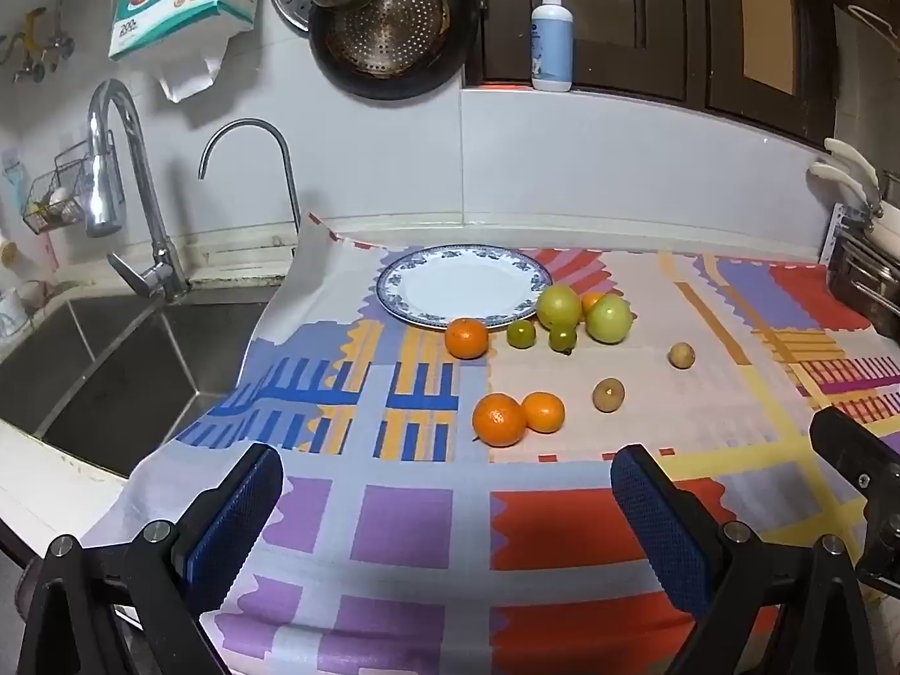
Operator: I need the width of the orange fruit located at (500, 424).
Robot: I'd say 3.9 cm.
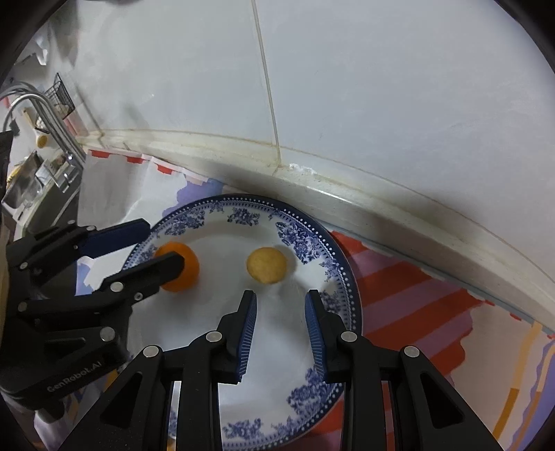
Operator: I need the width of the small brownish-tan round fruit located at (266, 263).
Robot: I'd say 2.9 cm.
